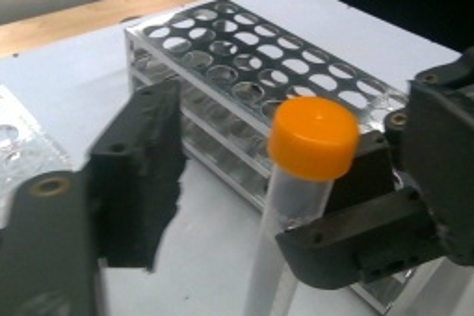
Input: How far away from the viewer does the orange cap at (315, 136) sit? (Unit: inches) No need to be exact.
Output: 4 in.
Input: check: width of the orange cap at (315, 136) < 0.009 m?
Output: No.
